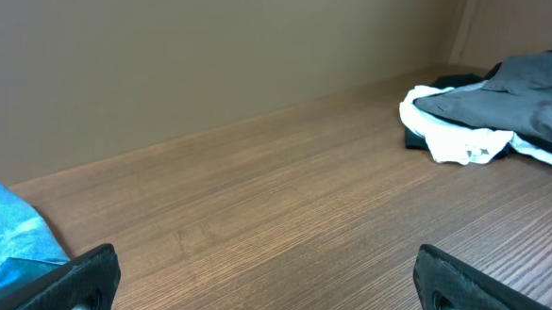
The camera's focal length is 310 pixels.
The brown wall at (203,46) and the surface at (197,245) differ in depth, and the closer of them is the surface at (197,245).
The Euclidean distance from the surface at (419,6) to the brown wall at (203,46) measures 0.587 metres.
Between the surface at (150,298) and the surface at (128,259), the distance is 0.066 metres.
The real-world distance between the surface at (440,192) and the surface at (132,225) is approximately 0.400 metres.
When the surface at (128,259) and the surface at (419,6) are compared by camera distance, the farther is the surface at (419,6).
In camera coordinates, the surface at (132,225) has a depth of 0.386 metres.
The z-distance from the camera to the surface at (92,54) is 0.478 metres.
The surface at (440,192) sits 0.403 metres from the camera.
